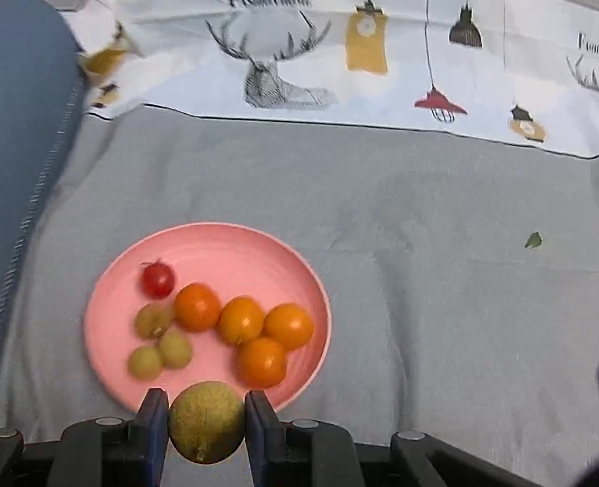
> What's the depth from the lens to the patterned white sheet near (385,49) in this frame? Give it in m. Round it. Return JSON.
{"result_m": 0.70}
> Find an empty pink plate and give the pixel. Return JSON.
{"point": null}
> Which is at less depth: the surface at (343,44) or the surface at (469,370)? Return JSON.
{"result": "surface at (469,370)"}
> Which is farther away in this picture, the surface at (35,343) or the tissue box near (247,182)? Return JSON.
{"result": null}
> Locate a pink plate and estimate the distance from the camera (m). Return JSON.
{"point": [261, 255], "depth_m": 0.44}
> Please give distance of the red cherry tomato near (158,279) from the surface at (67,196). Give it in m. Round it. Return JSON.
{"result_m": 0.16}
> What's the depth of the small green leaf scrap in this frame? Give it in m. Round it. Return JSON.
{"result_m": 0.52}
